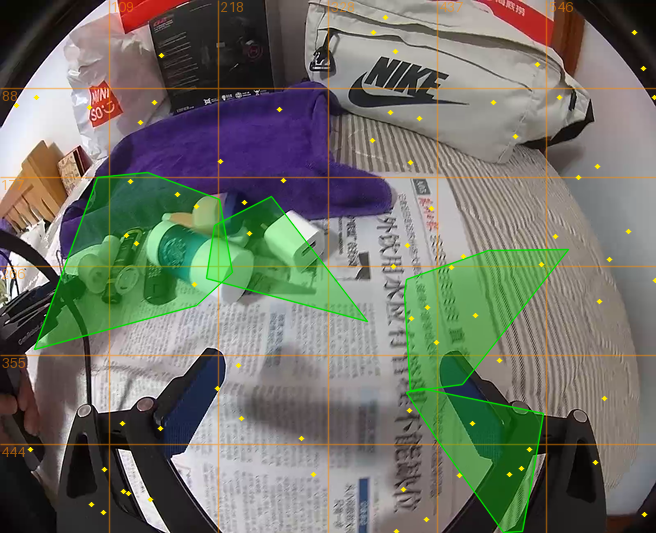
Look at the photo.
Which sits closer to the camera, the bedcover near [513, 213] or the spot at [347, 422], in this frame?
the spot at [347, 422]
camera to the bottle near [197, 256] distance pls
13.5 cm
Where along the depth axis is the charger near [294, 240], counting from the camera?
15.2 cm
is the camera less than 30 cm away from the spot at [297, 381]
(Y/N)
Y
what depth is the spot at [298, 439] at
11.2 cm
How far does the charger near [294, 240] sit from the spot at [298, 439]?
11.5 cm
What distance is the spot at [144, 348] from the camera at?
13.7 cm
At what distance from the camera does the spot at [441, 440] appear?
11.0 cm
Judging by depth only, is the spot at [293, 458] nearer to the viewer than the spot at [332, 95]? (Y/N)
Y
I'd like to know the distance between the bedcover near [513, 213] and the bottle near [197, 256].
27.5 cm
